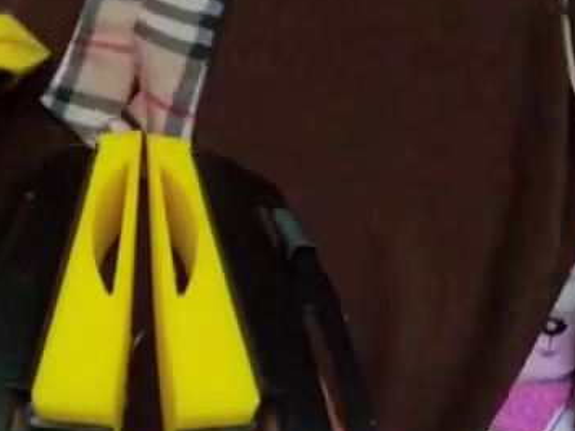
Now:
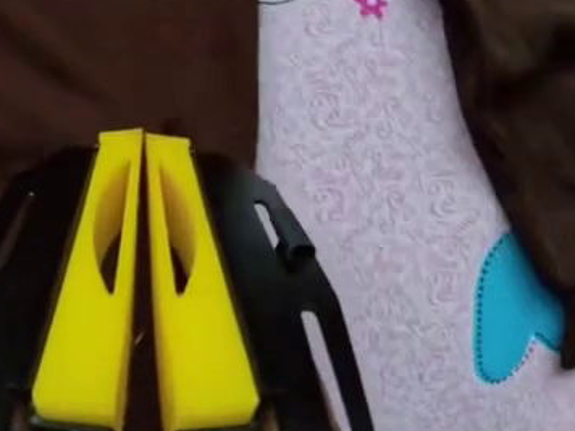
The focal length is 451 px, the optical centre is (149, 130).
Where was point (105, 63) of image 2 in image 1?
out of view
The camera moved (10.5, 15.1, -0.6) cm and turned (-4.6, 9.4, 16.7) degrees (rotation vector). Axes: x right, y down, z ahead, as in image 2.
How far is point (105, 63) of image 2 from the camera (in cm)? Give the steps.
In image 1: out of view, so can't triangulate
Depth by eye: about 18.1 cm
